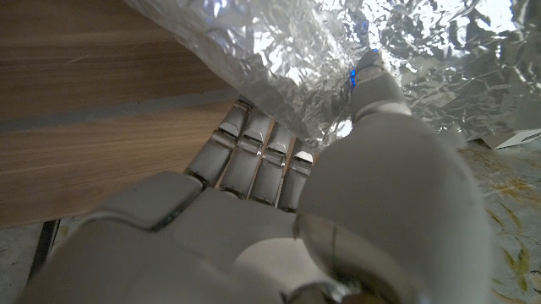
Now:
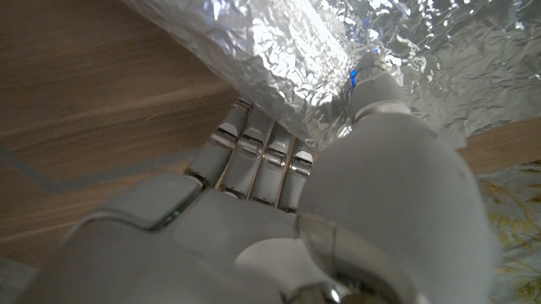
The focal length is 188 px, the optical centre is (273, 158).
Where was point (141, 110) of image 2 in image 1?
[60, 48]
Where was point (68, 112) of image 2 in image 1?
out of view
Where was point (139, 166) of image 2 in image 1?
[67, 116]
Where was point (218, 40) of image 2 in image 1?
moved
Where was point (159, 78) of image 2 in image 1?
[80, 11]
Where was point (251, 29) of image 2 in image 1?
moved
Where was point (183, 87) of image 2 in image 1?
[115, 28]
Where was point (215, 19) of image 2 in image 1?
moved
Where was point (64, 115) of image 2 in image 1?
out of view
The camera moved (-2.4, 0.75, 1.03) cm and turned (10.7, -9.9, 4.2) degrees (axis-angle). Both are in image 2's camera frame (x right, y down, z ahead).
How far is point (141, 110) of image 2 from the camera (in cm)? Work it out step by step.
Same point in image 1: (60, 48)
Lens distortion: small, but non-square pixels can throw off triangulation
Estimated depth ≈ 23.9 cm
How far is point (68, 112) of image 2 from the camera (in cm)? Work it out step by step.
Same point in image 1: out of view, so can't triangulate
Estimated depth ≈ 22.4 cm
